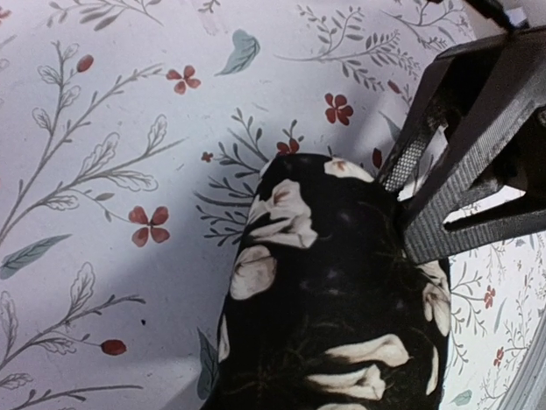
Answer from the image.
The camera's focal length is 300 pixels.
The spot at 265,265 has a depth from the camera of 3.1 in.
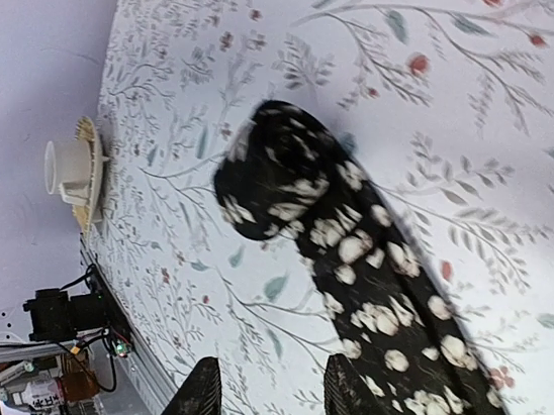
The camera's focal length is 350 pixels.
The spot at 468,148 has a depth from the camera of 5.5 in.
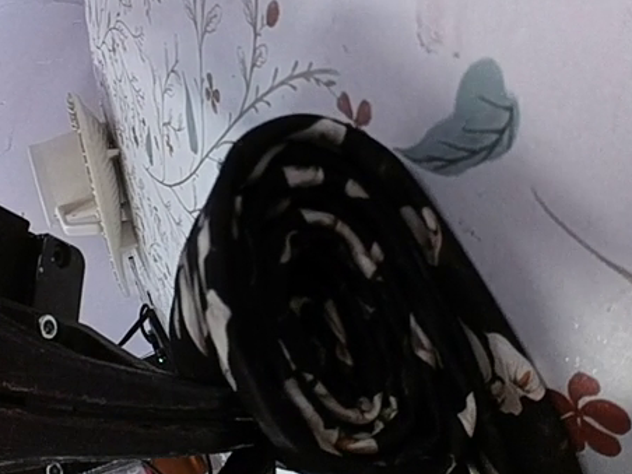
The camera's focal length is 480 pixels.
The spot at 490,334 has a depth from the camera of 2.9 in.
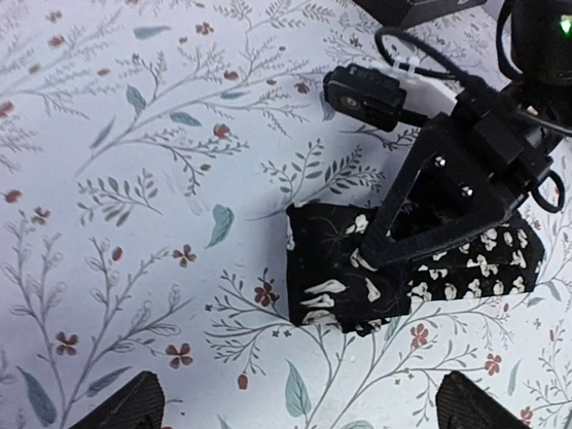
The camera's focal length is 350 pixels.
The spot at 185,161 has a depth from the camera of 8.3 in.
